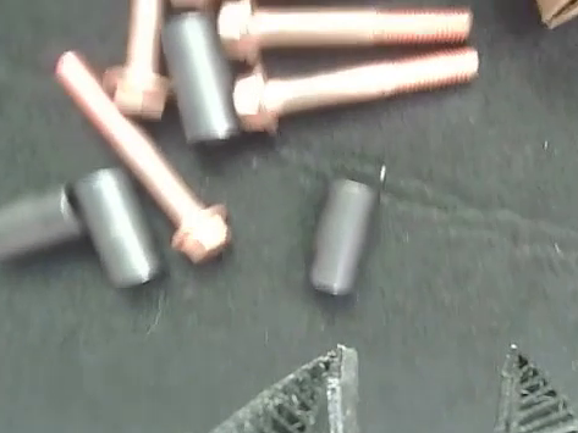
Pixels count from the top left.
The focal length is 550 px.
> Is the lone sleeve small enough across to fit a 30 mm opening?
Yes
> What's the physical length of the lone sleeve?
41 mm
